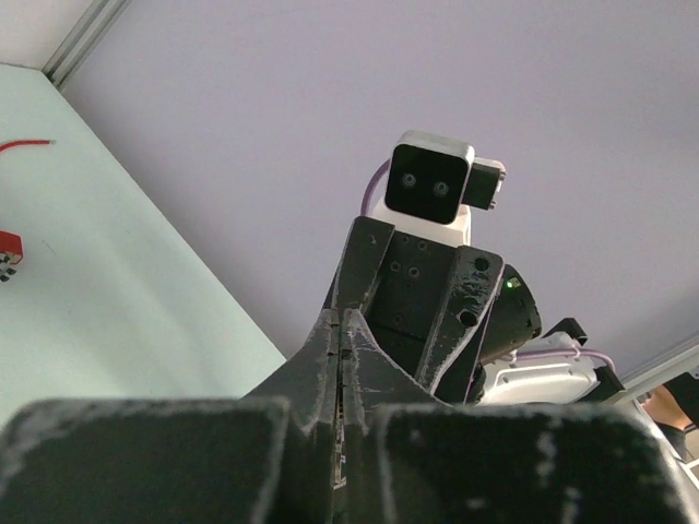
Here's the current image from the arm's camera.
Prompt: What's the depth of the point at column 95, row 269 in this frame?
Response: 60.1cm

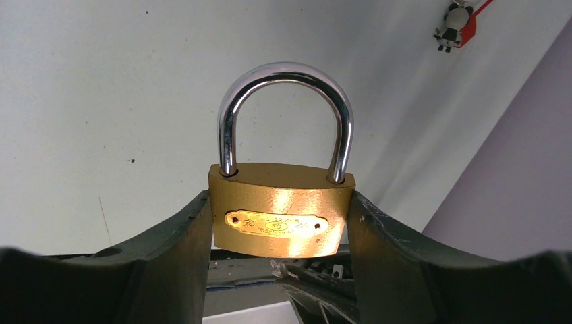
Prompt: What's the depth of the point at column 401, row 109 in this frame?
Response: 43.9cm

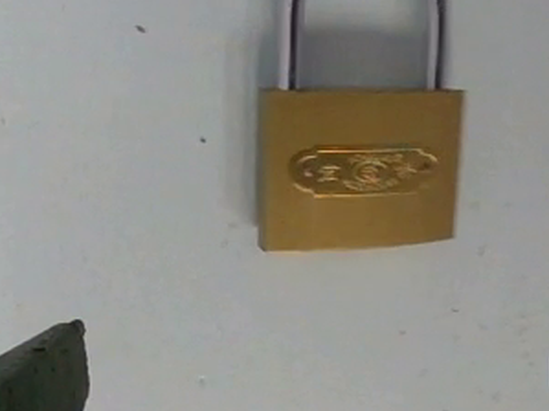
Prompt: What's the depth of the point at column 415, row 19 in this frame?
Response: 25.5cm

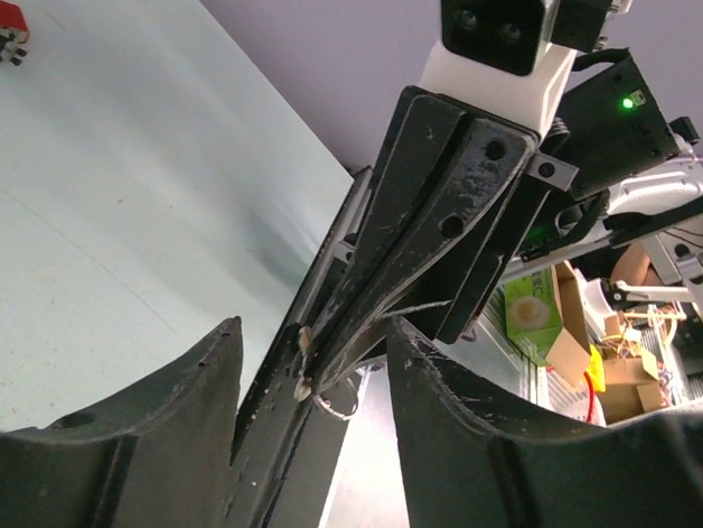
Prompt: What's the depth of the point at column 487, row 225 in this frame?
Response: 20.1cm

